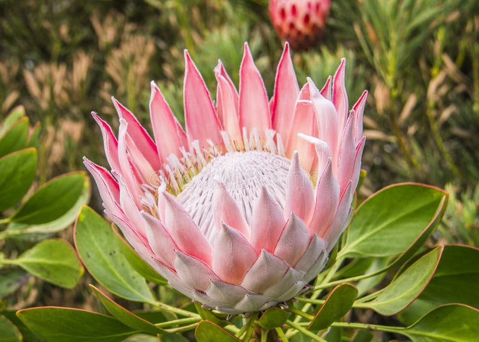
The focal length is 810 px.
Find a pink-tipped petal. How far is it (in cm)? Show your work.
Pixel: (284, 95)
Edges: (282, 141), (287, 43)
Size in the image = √((287 − 282)² + (141 − 43)²) = 98 px
Actual size ≈ 6.0 cm
Distance = focal length × actual size / size in the image = 810 × 6.0 / 98 = 49.6 cm
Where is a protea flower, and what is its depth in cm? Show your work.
Pixel: (235, 185)
Edges: (123, 230), (360, 132)
Size in the image = √((360 − 123)² + (230 − 132)²) = 256 px
Actual size ≈ 13.9 cm
Distance = focal length × actual size / size in the image = 810 × 13.9 / 256 = 44.0 cm
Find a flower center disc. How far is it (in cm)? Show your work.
Pixel: (235, 183)
Edges: (184, 207), (289, 160)
Size in the image = √((289 − 184)² + (207 − 160)²) = 115 px
Actual size ≈ 6.8 cm
Distance = focal length × actual size / size in the image = 810 × 6.8 / 115 = 47.9 cm
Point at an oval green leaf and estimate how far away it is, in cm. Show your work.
Pixel: (395, 220)
Edges: (340, 252), (445, 192)
Size in the image = √((445 − 340)² + (252 − 192)²) = 121 px
Actual size ≈ 7.5 cm
Distance = focal length × actual size / size in the image = 810 × 7.5 / 121 = 50.2 cm
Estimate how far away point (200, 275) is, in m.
0.42
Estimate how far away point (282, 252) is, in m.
0.42
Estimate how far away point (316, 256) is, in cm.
42.7
